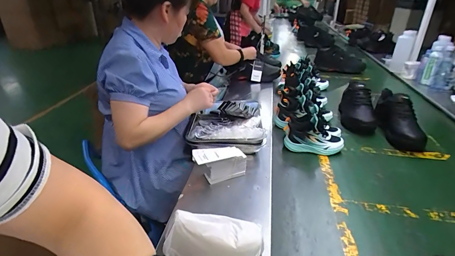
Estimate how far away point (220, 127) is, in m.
0.97
